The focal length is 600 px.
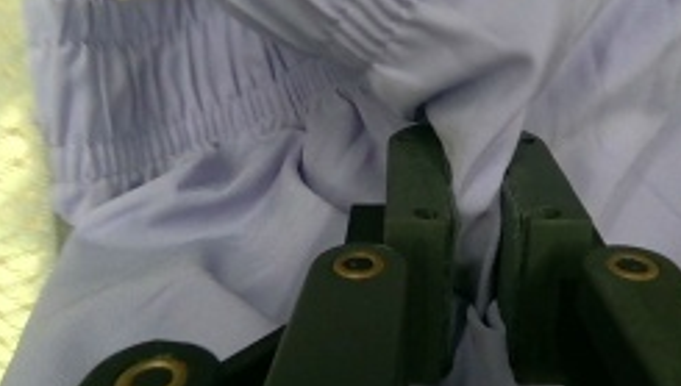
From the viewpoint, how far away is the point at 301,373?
0.056 meters

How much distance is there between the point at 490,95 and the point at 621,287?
0.121 feet

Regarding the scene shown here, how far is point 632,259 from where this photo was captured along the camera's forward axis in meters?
0.067

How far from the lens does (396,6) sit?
86 millimetres

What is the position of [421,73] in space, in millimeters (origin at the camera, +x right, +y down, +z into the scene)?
(12, -18, 90)

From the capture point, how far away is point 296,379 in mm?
55

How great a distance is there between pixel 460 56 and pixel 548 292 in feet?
0.119

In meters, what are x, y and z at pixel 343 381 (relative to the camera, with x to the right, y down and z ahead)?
(0.000, 0.017, 0.054)

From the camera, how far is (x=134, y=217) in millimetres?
130

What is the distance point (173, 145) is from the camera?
13.8 centimetres

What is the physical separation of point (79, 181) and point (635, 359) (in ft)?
0.376

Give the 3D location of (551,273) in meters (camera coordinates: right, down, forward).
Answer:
(0.027, 0.010, 0.073)

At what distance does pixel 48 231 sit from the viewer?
0.166m

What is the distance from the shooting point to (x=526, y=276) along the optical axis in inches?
2.91

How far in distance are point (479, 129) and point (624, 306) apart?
1.43 inches

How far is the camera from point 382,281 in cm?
6.6

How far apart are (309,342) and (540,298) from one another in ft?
0.106
